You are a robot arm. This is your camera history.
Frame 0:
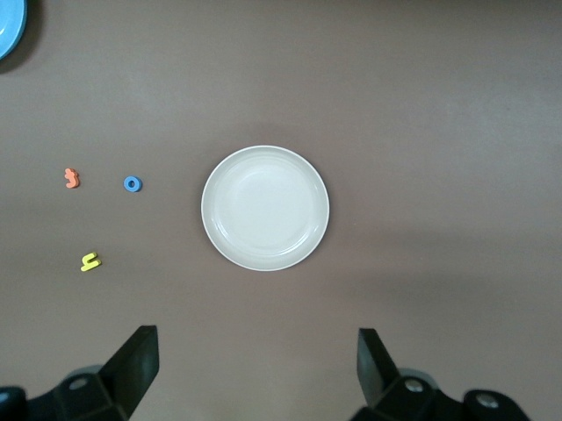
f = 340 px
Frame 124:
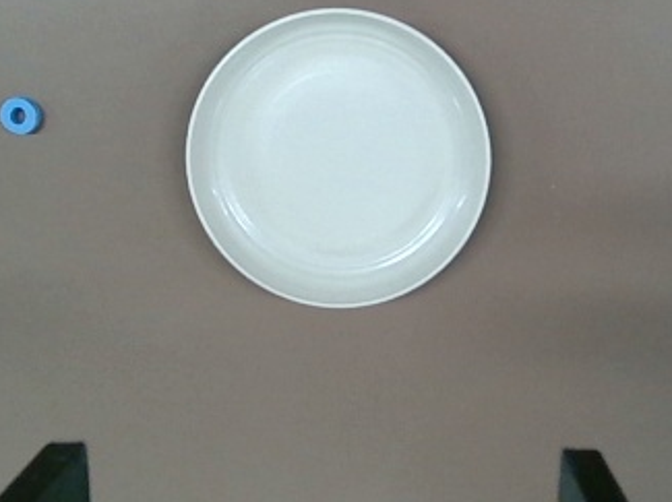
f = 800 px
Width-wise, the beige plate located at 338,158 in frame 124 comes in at 200 mm.
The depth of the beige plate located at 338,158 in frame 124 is 542 mm.
